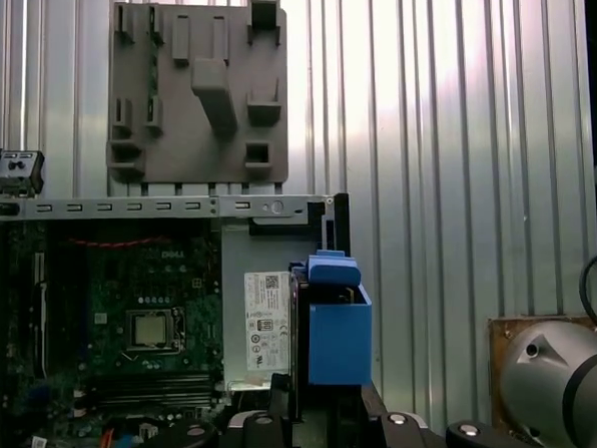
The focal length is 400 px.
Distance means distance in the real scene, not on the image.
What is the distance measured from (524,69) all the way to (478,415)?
1.471ft

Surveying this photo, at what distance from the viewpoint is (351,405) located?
0.409 feet

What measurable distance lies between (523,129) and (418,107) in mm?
143

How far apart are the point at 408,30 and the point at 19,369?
2.003 ft

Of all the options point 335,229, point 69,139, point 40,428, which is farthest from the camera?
point 69,139

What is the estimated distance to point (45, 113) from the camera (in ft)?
1.532

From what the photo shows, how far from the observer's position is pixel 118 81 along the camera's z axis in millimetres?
467

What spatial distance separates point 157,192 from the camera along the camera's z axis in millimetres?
469

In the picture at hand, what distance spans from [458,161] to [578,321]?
0.249 meters

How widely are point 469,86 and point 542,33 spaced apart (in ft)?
0.423

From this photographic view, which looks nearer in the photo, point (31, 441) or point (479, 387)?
point (31, 441)

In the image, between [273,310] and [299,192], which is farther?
[299,192]

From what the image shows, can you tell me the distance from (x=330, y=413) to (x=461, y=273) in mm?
415

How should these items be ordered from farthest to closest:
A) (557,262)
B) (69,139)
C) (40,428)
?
(557,262) > (69,139) > (40,428)

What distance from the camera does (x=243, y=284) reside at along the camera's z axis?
0.315m

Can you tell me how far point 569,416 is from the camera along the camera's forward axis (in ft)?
1.265

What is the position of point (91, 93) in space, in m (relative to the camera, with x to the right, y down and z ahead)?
(-0.247, -0.155, 0.472)

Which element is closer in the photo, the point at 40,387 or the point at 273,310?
the point at 273,310

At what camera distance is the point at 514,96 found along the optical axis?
0.514 m

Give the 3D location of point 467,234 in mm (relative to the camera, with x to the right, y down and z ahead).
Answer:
(213, 13, 496)

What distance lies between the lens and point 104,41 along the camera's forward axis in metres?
0.478

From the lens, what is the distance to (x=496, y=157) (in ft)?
1.661

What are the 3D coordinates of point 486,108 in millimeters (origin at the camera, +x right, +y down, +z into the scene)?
(243, -149, 510)
